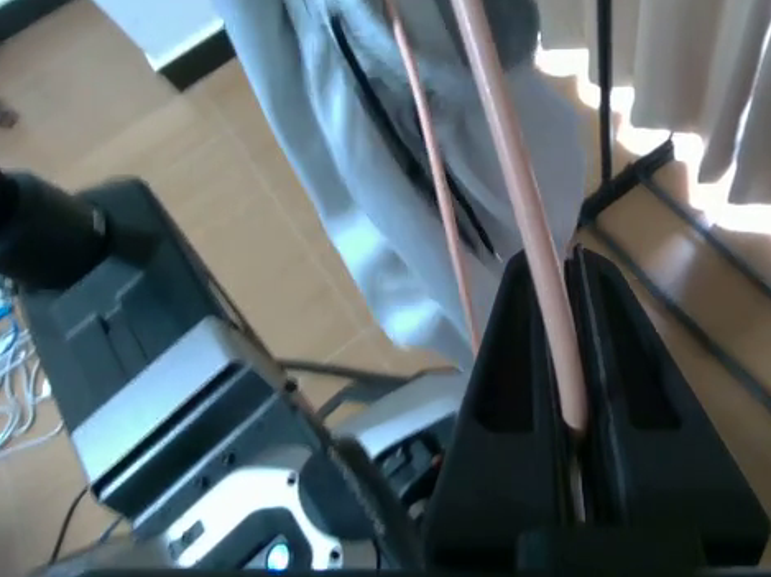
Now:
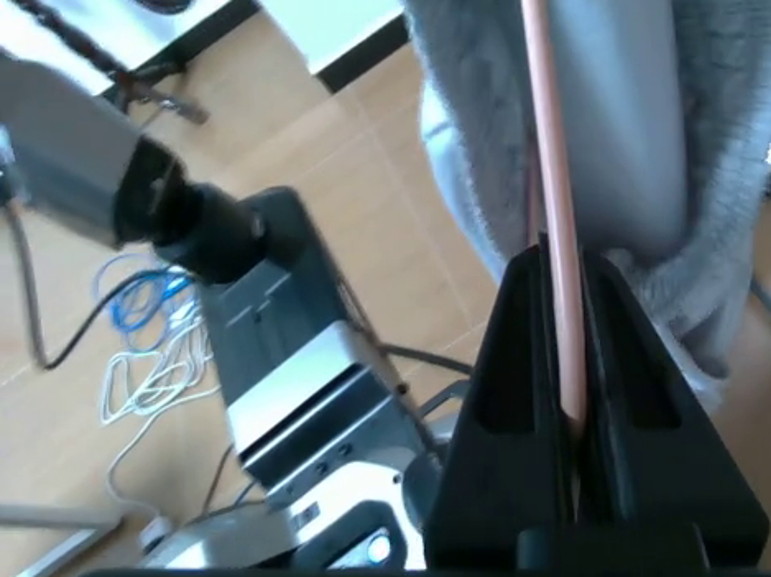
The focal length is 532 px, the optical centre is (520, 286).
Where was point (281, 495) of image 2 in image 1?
[154, 521]
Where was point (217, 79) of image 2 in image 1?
[28, 76]
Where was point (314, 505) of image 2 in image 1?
[196, 525]
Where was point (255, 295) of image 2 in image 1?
[100, 299]
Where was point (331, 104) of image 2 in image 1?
[179, 103]
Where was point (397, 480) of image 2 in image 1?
[292, 481]
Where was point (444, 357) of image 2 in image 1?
[334, 364]
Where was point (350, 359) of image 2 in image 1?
[227, 356]
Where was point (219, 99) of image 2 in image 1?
[32, 98]
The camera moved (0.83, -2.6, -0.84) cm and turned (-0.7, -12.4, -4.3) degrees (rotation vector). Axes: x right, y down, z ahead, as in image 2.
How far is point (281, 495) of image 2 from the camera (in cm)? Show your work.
In image 1: (154, 521)
Lens distortion: small
With the camera's turn undone = (154, 521) rotated by (0.7, 12.4, 4.3) degrees = (291, 467)
Disparity in y = 467 - 495 = -28 px
Pixels from centre = 467 - 286 = 181 px
Depth = (focal length * move down - pixels from centre * move ahead) / disparity = (532 * (-2.6) - 181 * (-0.84)) / (-28) = (-1383.2 - (-152.04)) / (-28) = -1231.16 / (-28) = 44.0 cm
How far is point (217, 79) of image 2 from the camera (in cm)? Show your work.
In image 1: (28, 76)
Lens distortion: too large to triangulate
Depth by eye: about 218.8 cm
